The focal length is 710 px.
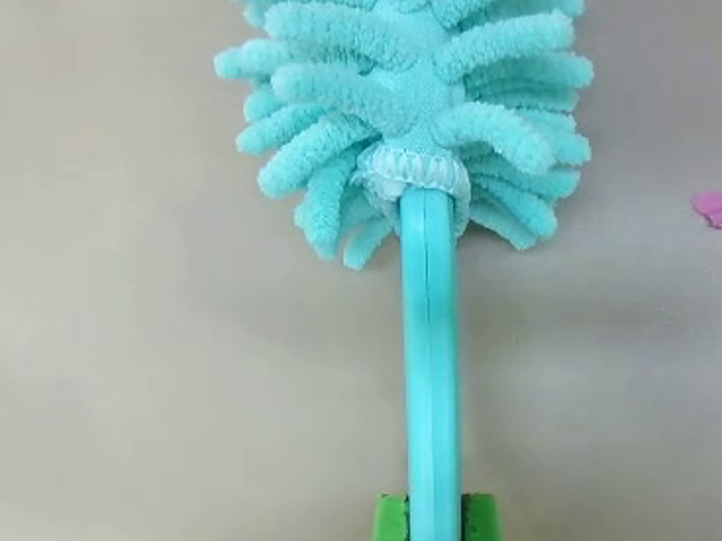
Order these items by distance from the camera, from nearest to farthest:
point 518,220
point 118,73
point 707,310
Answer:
point 518,220 → point 707,310 → point 118,73

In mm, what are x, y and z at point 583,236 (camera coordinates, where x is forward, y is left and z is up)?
(199, -65, 11)

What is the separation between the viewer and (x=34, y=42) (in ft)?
0.86

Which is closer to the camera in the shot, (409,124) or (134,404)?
(409,124)

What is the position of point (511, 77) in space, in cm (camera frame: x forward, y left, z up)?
(12.8, -2.8, 3.7)

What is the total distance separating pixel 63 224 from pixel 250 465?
114 millimetres

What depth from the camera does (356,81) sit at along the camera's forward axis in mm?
120

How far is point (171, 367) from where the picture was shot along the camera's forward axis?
0.769 ft

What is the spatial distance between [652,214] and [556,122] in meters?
0.08

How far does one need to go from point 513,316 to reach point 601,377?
1.24 inches

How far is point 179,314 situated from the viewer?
0.769 ft

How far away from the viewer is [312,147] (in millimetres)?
127

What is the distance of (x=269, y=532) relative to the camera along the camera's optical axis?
0.726 feet

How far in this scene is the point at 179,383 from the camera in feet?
0.77

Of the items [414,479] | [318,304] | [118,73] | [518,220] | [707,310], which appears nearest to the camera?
[414,479]

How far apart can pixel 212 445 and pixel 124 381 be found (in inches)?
1.61

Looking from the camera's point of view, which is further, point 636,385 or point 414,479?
point 636,385

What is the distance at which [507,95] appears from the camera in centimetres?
13.0

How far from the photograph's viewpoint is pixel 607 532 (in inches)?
7.54

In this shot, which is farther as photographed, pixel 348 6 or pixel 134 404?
pixel 134 404

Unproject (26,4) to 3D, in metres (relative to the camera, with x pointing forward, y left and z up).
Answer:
(0.264, 0.142, 0.115)

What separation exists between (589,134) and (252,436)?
142mm

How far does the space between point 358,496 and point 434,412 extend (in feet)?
0.35
